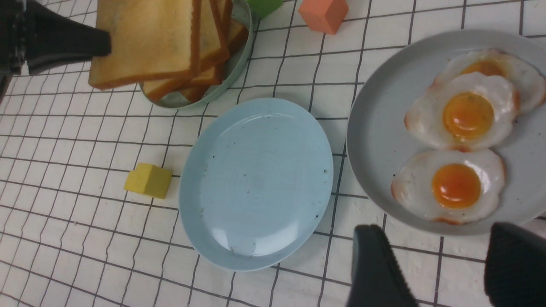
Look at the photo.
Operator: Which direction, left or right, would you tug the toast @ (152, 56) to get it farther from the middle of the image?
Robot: left
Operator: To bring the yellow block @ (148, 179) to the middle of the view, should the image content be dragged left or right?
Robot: right
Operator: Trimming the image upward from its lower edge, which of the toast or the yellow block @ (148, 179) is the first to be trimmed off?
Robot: the yellow block
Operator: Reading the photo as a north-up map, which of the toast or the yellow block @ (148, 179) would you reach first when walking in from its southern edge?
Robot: the yellow block
